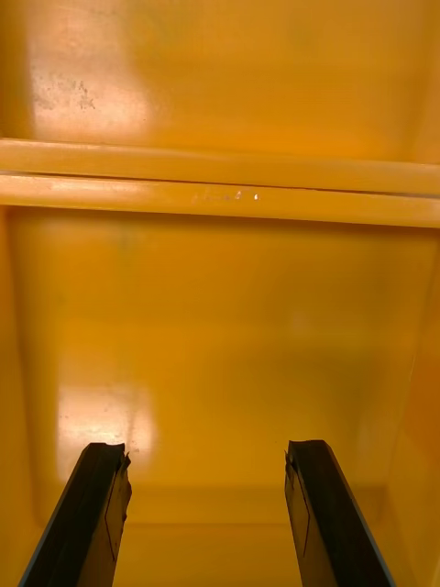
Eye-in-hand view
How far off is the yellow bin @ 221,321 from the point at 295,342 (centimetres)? Approx. 5.9 centimeters.
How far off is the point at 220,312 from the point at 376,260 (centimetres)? Approx. 11.7 centimeters.
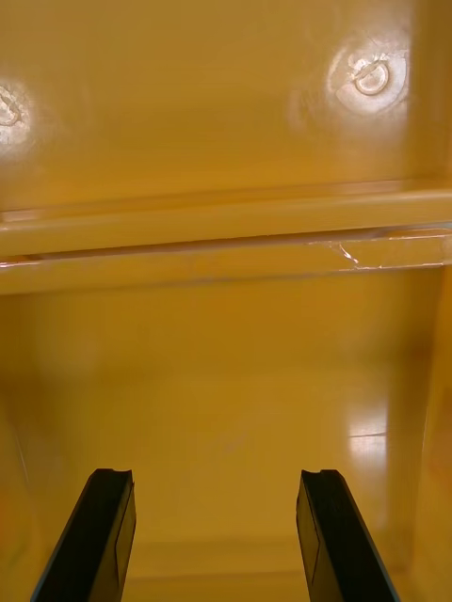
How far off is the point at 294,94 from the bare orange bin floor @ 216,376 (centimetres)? Approx. 18.2 centimeters.
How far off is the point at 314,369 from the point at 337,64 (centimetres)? Approx. 18.6 centimeters.
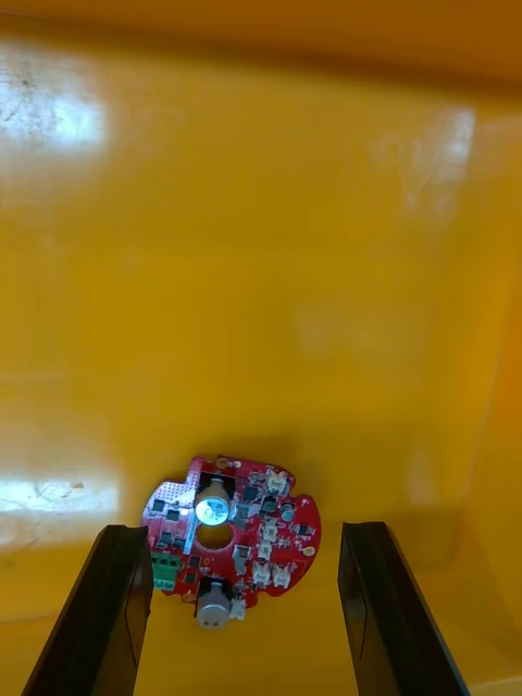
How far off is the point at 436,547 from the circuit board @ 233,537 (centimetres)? Approx. 13.3 centimeters.
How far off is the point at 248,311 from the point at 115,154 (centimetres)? Approx. 8.2 centimeters.
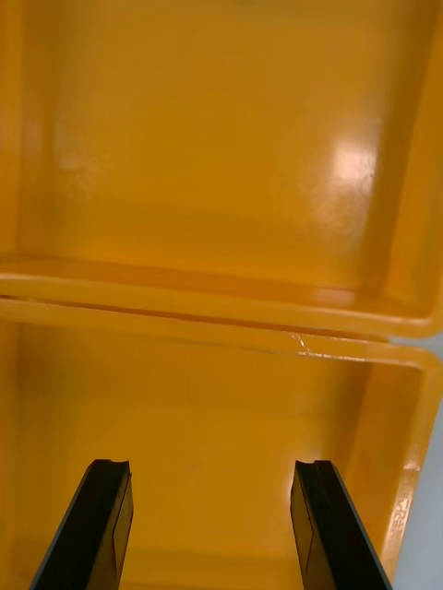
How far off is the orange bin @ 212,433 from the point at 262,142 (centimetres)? Approx. 25.0 centimeters.
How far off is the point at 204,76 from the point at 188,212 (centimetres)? Approx. 10.1 centimeters.
